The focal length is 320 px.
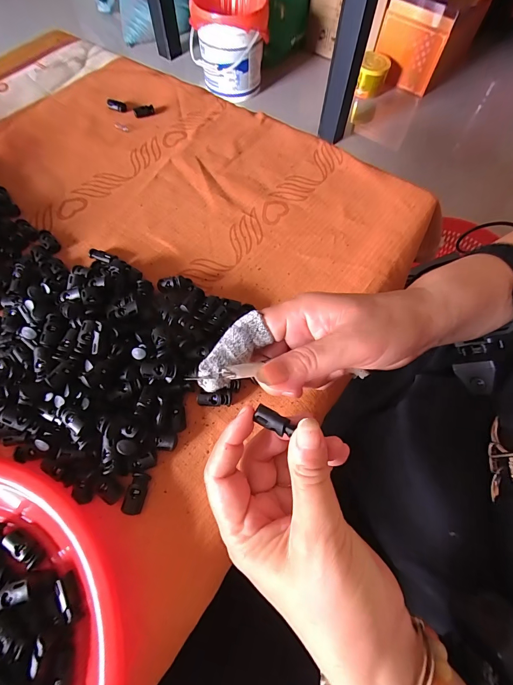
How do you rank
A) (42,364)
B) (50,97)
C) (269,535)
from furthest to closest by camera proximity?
(50,97), (42,364), (269,535)

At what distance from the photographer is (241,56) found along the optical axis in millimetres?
1133

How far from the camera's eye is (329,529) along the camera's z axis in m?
0.145

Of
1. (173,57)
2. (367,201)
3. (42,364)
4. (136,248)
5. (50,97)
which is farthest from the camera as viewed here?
(173,57)

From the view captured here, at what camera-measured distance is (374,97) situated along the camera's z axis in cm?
132.8

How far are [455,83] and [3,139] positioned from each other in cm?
190.1

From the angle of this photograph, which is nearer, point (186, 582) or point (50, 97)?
point (186, 582)

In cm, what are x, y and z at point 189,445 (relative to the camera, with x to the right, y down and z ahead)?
(-5.2, 8.1, 24.7)

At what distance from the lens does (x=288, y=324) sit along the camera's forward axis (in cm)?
19.2

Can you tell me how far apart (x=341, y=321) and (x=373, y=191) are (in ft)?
0.882

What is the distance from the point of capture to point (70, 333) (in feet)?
0.833

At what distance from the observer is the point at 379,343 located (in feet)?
0.560

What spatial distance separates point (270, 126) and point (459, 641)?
0.518 m

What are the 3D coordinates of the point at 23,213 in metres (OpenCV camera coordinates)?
(-0.257, -0.142, 0.349)

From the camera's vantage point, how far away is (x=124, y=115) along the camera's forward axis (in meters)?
0.421

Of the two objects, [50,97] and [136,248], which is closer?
[136,248]

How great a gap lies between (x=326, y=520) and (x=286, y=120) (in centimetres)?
172.1

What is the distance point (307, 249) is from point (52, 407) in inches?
10.70

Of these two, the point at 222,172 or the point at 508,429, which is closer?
the point at 508,429

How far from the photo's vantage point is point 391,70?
127.6 cm

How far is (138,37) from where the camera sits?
1.346 metres

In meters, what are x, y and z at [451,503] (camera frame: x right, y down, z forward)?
(0.147, 0.121, 0.239)

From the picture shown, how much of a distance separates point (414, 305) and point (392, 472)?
17.2 cm
